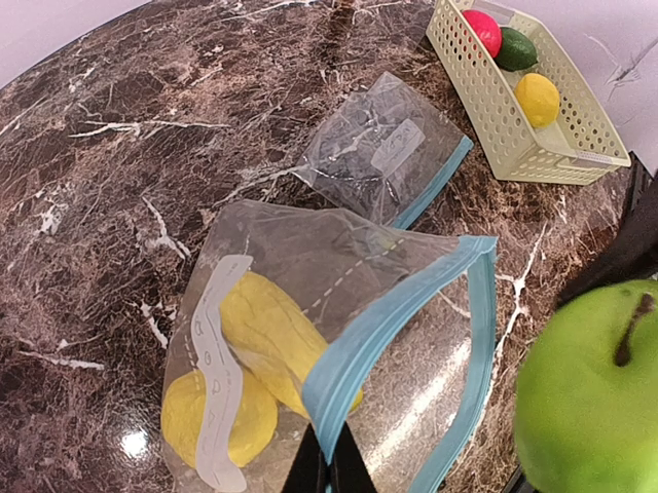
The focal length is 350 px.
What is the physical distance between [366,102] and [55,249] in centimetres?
32.9

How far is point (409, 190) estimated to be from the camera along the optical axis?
1.053ft

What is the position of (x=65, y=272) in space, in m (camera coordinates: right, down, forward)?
(-0.211, 0.020, 0.239)

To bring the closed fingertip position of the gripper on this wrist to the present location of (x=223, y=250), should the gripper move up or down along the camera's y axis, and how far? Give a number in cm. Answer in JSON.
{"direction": "up", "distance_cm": 5.2}

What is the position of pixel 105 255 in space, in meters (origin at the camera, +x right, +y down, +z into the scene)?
(-0.175, 0.006, 0.252)

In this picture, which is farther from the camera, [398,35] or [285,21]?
[398,35]

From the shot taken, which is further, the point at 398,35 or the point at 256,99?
the point at 398,35

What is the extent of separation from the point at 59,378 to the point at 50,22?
43.5cm

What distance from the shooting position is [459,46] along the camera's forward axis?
14.61 inches

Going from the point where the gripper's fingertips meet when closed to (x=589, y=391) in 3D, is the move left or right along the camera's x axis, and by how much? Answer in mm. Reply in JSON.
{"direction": "right", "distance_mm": 65}

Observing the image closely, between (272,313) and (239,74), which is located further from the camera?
(239,74)

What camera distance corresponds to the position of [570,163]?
0.313 m

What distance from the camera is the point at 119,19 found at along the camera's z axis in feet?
1.168

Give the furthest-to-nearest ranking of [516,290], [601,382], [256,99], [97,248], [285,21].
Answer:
1. [285,21]
2. [256,99]
3. [516,290]
4. [97,248]
5. [601,382]

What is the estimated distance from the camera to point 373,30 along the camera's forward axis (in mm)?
423

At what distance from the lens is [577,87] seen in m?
0.383

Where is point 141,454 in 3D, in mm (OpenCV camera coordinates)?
(-130, 151, 204)

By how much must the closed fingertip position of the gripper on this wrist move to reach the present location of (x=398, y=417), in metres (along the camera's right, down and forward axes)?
(0.059, 0.079, 0.158)

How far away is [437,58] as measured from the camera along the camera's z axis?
426 mm

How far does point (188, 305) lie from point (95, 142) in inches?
7.60

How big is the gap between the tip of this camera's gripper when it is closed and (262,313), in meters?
0.124

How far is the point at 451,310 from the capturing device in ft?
0.954

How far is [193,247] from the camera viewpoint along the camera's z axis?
0.885 feet

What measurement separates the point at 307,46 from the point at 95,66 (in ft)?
0.854

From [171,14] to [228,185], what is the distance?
294 millimetres

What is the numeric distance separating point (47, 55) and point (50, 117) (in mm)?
133

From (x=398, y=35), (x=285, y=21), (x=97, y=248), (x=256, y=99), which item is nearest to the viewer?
(x=97, y=248)
